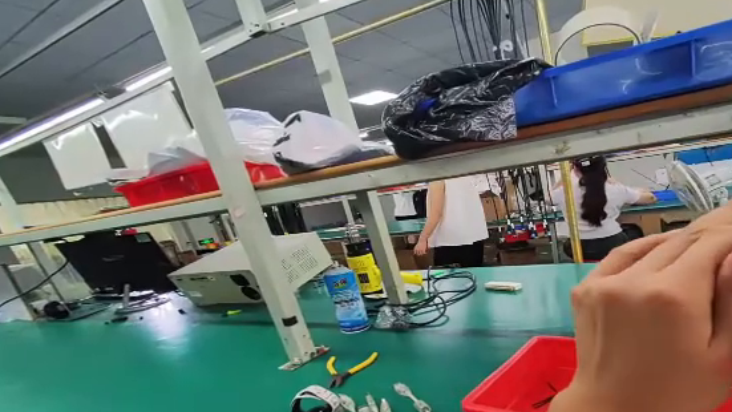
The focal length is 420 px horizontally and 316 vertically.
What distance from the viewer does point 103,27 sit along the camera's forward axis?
4573 mm

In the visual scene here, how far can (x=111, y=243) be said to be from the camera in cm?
198.8

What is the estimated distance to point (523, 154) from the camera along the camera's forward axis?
512mm

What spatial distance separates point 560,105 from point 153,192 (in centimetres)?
87.8

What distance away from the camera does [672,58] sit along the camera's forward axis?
1.288 ft

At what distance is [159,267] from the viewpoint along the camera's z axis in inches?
85.34

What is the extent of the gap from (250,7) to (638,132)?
31.01 inches

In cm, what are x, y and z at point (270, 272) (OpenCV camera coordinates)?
(-16.9, 16.2, 77.6)

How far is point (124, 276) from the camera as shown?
7.112ft

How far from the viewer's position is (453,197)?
269.9 cm

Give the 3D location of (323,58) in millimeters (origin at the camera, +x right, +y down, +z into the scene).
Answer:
(-82, -426, 1076)

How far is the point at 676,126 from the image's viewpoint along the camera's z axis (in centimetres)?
41.2

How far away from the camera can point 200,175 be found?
3.008 feet

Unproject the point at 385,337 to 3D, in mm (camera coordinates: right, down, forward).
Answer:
(45, 429, 975)
